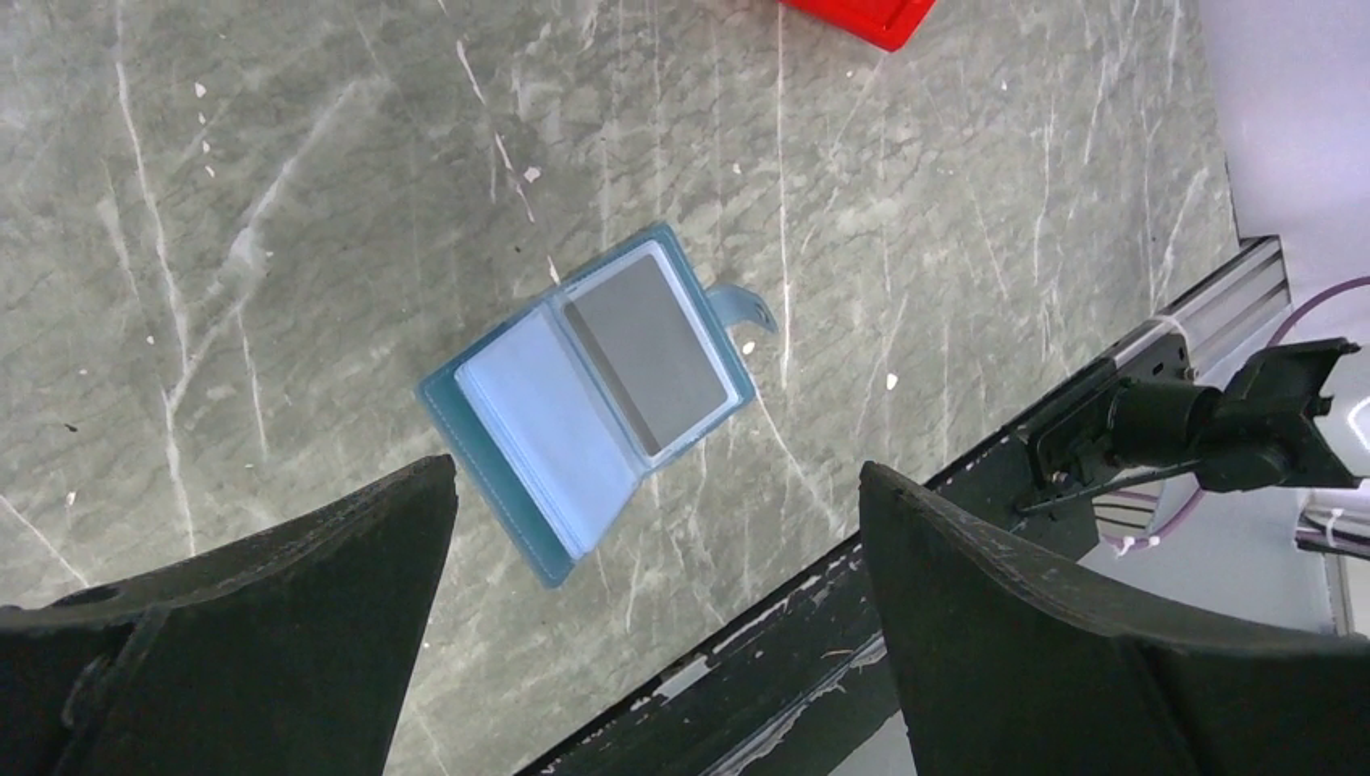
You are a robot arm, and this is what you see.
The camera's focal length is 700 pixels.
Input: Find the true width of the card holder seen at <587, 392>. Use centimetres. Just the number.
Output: 10
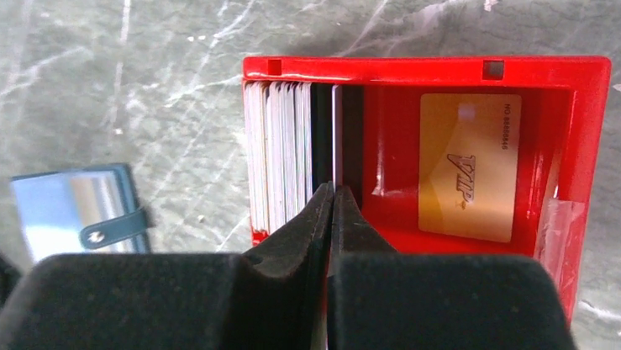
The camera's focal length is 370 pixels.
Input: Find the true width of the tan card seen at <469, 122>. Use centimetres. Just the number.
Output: 5
